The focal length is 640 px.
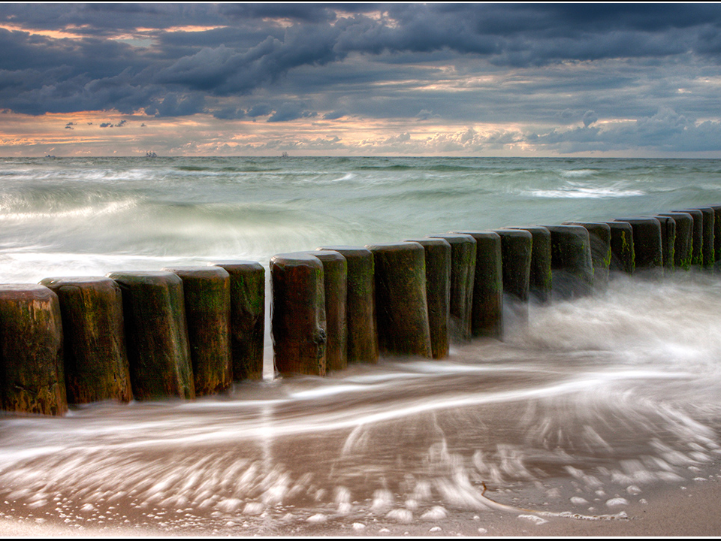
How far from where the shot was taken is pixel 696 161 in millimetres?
44722

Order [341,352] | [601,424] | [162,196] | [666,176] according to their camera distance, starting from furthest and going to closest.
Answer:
[666,176], [162,196], [341,352], [601,424]

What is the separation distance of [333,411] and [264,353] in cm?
125

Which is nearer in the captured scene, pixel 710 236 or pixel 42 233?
pixel 710 236

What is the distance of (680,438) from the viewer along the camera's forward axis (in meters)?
2.38

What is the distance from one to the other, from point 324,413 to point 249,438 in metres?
0.41

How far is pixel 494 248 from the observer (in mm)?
3778

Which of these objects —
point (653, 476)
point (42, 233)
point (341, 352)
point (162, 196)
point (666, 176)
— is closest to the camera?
point (653, 476)

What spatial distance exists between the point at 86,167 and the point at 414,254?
28.7m

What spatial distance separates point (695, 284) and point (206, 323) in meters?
4.76

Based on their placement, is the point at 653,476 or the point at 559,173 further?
the point at 559,173

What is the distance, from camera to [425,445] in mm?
2290

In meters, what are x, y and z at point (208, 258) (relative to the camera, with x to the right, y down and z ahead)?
(-1.82, -0.14, 7.57)

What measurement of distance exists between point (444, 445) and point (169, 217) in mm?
9256

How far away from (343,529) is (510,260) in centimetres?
256

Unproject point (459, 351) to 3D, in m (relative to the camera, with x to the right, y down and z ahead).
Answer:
(0.56, 0.46, 3.64)

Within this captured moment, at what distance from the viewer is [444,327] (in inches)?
138

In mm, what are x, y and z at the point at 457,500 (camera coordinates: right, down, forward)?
(285, 674, 1864)

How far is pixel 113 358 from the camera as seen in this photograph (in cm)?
255

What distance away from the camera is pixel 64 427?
7.90 feet

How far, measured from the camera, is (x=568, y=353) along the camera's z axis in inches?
148

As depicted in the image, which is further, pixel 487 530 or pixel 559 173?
pixel 559 173

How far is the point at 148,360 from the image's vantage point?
2.65m
